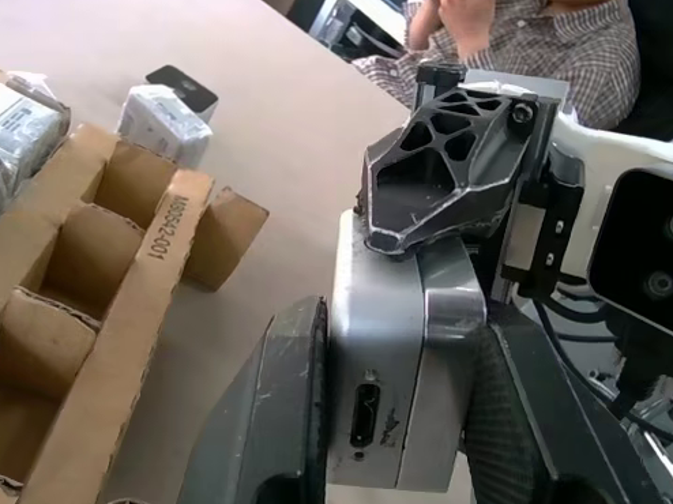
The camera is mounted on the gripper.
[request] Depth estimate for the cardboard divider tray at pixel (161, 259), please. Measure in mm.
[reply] The depth is 197 mm.
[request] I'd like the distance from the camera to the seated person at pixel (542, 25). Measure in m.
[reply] Roughly 0.969 m.
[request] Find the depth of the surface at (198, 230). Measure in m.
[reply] Around 0.237 m.
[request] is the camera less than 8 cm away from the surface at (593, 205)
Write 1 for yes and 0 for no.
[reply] 0
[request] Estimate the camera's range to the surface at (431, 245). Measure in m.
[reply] Maybe 0.097 m.
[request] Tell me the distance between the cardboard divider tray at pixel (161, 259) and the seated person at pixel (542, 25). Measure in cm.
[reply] About 97.5 cm apart.
